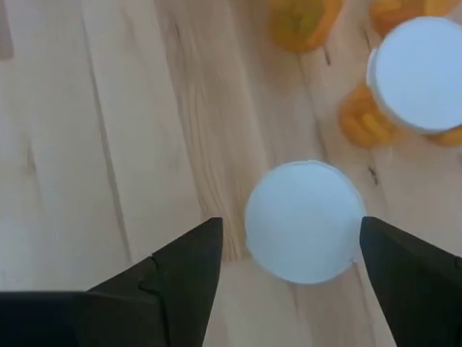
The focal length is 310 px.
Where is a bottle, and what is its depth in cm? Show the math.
Location: (303, 18)
Endpoints: (269, 26), (331, 26)
Apparent size = 331 - 269 = 62 px
Physical size ≈ 3.5 cm
Depth = focal length * physical size / apparent size = 310 * 3.5 / 62 = 17.5 cm
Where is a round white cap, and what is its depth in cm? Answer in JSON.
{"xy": [427, 75], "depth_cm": 11.9}
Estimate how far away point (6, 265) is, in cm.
17.3
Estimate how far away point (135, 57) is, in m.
0.184
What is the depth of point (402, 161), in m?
0.183
